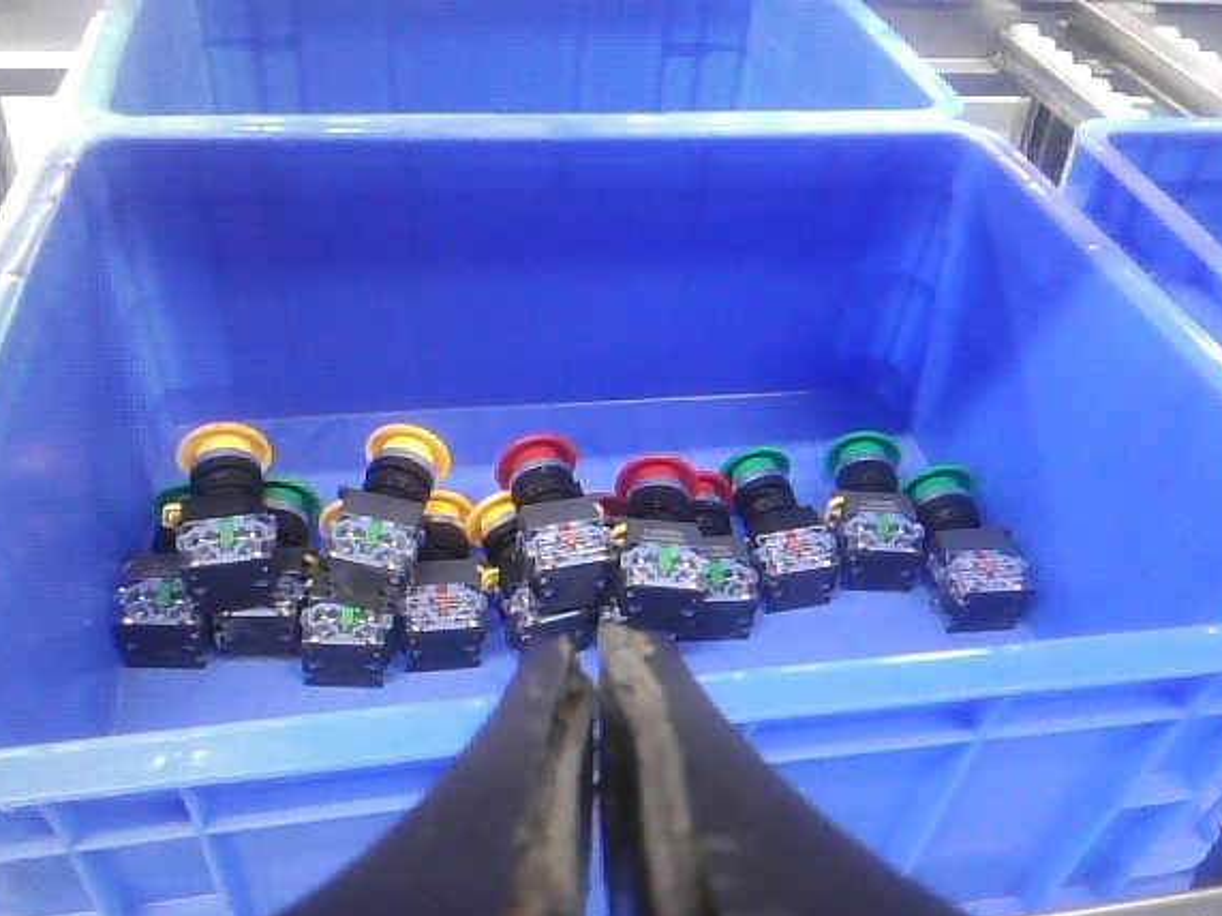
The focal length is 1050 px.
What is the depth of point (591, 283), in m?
0.533
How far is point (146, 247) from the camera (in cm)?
47.5
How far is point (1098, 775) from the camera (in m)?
0.322
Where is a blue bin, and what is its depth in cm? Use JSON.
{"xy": [167, 54], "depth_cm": 61.9}
